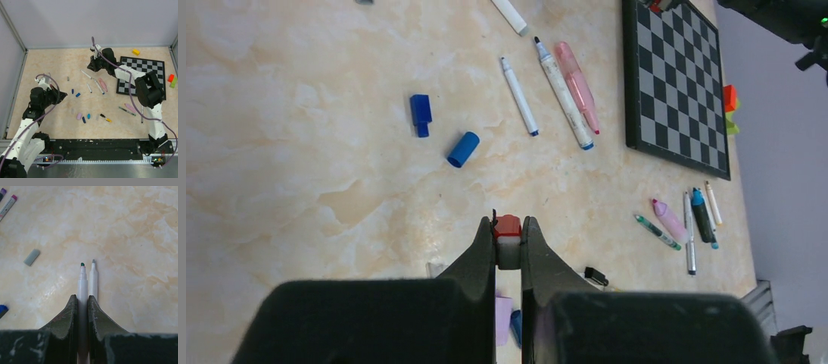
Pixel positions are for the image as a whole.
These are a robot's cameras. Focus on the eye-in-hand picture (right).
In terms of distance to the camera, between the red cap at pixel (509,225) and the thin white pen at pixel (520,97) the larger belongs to the thin white pen.
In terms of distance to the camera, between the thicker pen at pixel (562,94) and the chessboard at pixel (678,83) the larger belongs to the chessboard.
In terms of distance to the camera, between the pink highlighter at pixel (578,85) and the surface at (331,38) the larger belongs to the pink highlighter at pixel (578,85).
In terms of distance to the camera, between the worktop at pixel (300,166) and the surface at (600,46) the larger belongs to the surface at (600,46).
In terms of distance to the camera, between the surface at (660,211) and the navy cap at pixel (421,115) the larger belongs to the surface at (660,211).
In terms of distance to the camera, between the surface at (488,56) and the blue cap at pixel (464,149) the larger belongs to the surface at (488,56).
